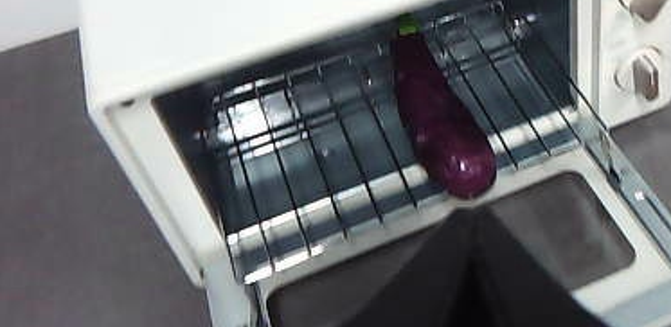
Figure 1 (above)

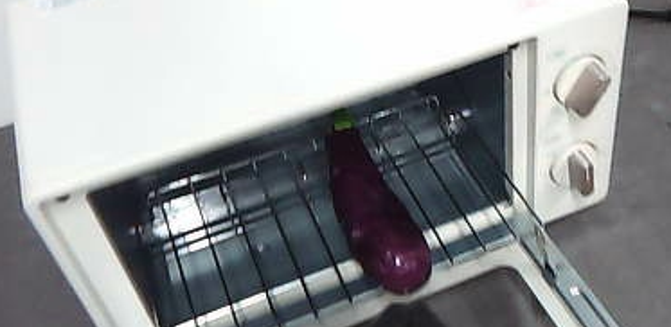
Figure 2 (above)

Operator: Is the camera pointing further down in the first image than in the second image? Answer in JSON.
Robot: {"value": "yes"}
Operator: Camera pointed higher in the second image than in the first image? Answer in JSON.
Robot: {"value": "yes"}
